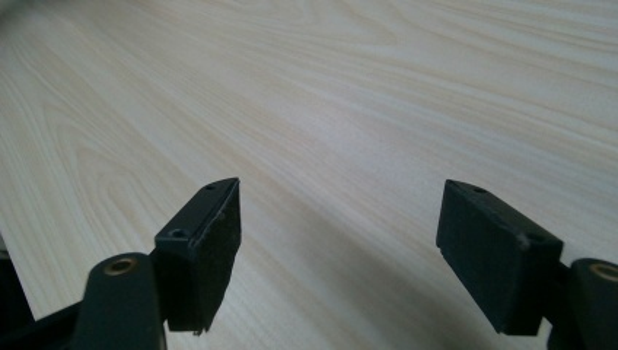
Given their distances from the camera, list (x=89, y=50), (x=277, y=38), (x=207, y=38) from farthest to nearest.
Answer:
1. (x=89, y=50)
2. (x=207, y=38)
3. (x=277, y=38)

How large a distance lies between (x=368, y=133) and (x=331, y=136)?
19 millimetres

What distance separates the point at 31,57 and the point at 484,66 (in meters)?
0.400

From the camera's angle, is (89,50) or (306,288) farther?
(89,50)

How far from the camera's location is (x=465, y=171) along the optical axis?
134 millimetres

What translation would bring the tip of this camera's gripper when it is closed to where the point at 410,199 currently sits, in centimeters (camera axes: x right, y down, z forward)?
(3.5, 0.4, 2.4)

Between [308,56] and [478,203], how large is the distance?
0.478 feet

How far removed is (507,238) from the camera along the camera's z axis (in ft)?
0.225

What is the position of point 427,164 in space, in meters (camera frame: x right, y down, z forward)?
(0.053, -0.005, 0.141)

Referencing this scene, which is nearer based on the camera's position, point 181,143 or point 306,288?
point 306,288

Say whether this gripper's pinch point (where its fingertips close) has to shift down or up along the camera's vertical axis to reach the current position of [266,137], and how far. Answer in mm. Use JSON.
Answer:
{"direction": "up", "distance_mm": 27}

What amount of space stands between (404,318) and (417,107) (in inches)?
3.78

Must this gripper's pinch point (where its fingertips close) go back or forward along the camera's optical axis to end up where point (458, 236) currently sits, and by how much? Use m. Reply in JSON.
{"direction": "back", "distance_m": 0.024}

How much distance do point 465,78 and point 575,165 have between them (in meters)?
0.060

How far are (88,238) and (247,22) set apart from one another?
175mm

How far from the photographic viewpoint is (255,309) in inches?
5.32

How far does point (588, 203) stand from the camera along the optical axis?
0.377 feet

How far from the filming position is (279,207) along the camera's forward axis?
15.4 centimetres

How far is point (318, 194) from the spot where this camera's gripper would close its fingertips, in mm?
38

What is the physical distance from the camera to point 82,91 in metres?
0.256

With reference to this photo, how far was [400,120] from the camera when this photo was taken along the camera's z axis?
0.507 feet

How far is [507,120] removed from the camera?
13.8cm

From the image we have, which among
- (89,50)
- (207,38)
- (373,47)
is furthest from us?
(89,50)

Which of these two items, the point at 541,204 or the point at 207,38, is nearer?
the point at 541,204

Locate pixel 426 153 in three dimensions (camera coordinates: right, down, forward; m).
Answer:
(0.053, -0.009, 0.143)

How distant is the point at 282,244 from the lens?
5.70 inches

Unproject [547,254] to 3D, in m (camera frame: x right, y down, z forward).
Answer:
(0.049, 0.016, 0.064)
